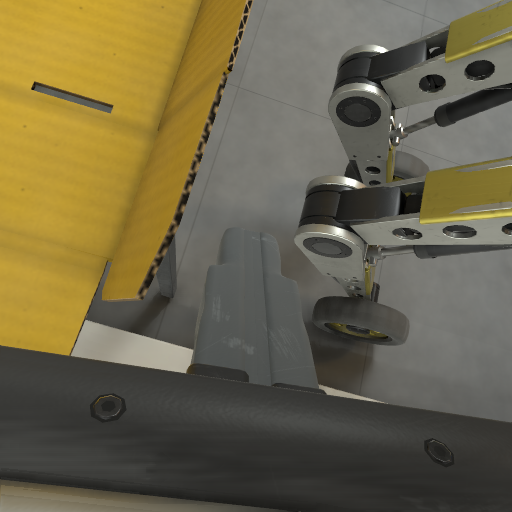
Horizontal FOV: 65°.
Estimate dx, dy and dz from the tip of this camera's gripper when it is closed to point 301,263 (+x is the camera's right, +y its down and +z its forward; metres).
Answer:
(0.119, 0.020, 0.874)

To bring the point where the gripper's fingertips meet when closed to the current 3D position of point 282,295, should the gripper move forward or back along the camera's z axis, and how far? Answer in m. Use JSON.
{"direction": "back", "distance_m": 0.039}

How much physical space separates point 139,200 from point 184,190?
0.045 m

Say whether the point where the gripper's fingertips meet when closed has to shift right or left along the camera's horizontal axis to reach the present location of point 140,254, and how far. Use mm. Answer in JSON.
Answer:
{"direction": "left", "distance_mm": 37}

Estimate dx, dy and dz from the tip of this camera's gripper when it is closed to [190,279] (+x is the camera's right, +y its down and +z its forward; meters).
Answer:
(-0.153, 0.057, 0.812)

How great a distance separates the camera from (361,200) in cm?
52.7

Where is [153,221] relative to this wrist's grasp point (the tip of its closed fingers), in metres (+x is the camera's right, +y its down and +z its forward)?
(-0.033, -0.011, -0.007)

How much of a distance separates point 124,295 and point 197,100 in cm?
7.9

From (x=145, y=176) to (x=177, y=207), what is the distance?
0.054 meters

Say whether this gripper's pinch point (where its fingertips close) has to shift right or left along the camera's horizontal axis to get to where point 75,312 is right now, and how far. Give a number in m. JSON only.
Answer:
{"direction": "left", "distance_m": 0.070}

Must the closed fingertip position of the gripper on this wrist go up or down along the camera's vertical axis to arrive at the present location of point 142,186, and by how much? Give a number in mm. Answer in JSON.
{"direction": "up", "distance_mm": 29}

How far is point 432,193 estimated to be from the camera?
0.461 meters

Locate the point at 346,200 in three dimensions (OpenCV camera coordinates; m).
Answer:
(0.121, -0.074, 0.542)

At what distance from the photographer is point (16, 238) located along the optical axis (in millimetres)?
169

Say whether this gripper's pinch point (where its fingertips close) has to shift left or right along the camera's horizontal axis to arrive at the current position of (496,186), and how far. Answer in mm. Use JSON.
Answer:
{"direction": "right", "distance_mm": 250}

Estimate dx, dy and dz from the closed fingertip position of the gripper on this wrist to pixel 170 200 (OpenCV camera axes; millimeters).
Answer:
(-26, -18, -14)

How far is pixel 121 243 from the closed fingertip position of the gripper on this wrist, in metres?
0.055

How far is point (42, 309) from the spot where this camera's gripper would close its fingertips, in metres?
0.087

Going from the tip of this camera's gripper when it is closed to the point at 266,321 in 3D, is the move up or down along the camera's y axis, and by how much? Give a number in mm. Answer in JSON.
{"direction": "down", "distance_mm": 18}

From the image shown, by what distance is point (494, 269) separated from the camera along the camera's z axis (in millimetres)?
1125
